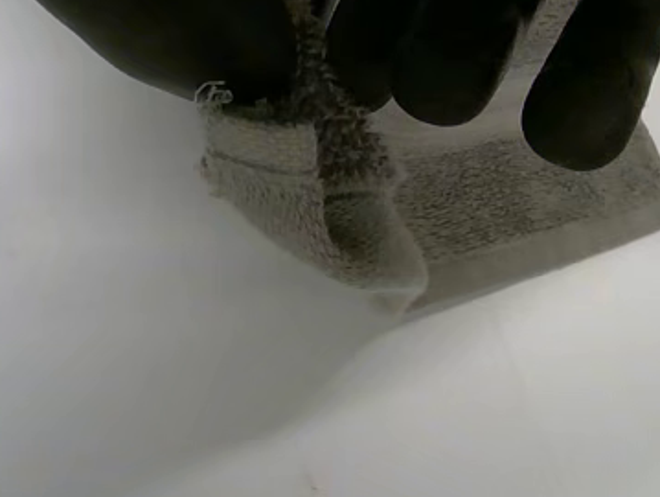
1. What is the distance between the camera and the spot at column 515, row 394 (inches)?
12.5 inches
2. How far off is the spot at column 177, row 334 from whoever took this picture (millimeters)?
269 millimeters
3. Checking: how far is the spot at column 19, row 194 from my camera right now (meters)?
0.259 meters
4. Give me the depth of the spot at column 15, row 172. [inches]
10.3 inches
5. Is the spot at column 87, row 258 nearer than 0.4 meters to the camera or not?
Yes
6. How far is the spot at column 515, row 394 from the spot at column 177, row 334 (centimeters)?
14.7 centimeters
